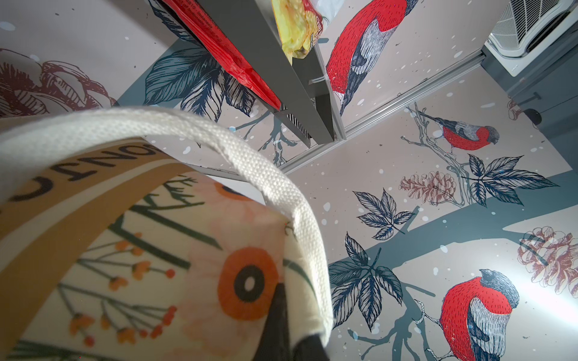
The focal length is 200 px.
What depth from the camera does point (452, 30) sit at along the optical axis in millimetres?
573

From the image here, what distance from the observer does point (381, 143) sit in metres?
0.822

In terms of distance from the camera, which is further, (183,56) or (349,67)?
(349,67)

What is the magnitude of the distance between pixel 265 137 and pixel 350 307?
2.278 feet

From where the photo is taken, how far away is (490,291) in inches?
25.23

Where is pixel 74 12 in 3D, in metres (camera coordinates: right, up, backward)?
(-0.255, 0.184, -0.242)

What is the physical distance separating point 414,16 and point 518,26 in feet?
7.337

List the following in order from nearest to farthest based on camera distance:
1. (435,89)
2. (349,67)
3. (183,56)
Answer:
(183,56)
(349,67)
(435,89)

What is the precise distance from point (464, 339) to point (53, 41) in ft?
3.805

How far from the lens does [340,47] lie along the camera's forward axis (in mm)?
470

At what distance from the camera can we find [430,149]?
751 millimetres

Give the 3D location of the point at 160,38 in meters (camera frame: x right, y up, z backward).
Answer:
(-0.192, 0.195, -0.305)

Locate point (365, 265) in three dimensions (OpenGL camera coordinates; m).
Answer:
(0.301, -0.323, -0.789)

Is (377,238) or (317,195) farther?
(317,195)

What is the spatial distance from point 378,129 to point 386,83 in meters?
0.193

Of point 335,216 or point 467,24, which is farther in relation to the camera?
point 335,216

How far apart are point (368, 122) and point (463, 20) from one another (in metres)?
0.372

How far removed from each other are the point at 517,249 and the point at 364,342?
0.582 metres

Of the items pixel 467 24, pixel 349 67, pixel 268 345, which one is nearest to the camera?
pixel 268 345

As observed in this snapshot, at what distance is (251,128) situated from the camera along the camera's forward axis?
0.612m

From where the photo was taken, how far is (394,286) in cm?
74.5

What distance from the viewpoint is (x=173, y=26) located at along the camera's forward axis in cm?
29.9

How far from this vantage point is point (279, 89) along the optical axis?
0.242 metres
